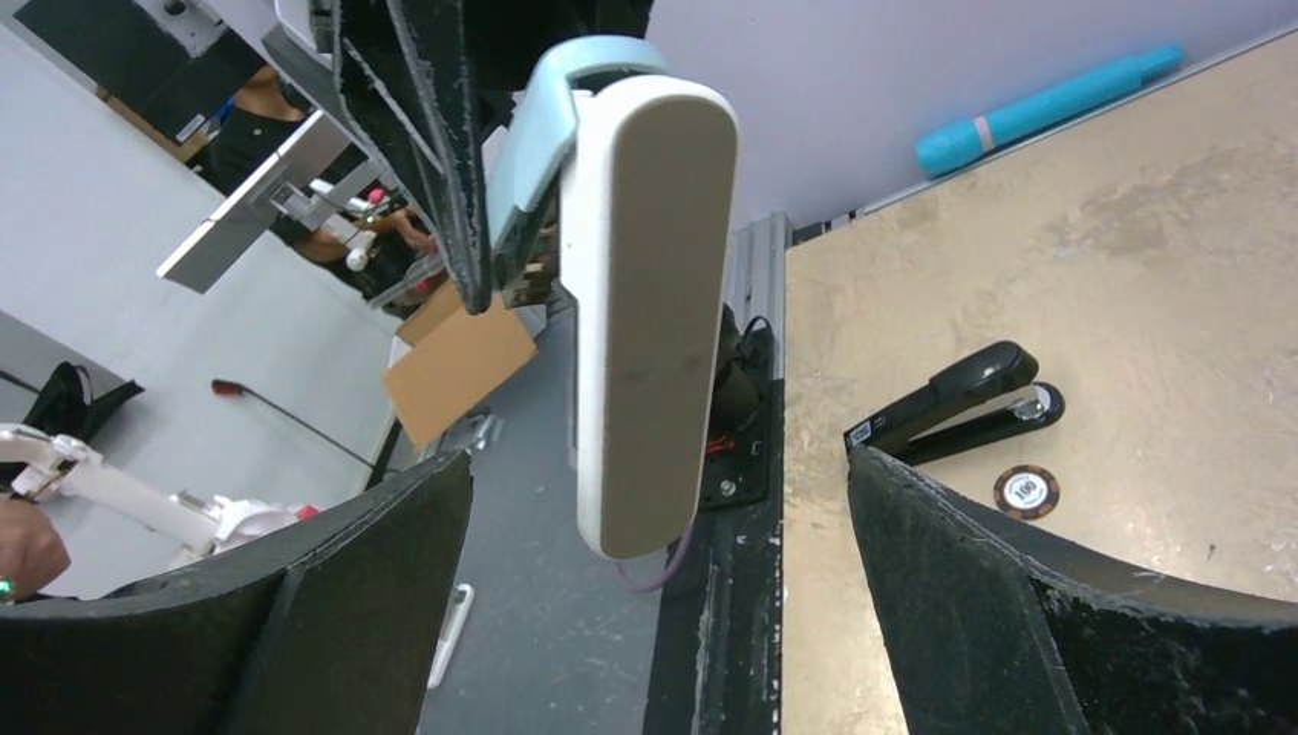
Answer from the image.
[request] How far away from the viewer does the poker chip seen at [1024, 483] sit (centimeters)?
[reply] Roughly 44.5 cm.
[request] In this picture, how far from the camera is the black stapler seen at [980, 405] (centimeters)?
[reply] About 45.8 cm from the camera.
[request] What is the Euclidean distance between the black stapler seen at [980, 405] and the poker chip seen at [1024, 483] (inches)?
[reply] It comes to 2.3 in.
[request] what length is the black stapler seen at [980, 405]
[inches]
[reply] Estimated 5.3 in.
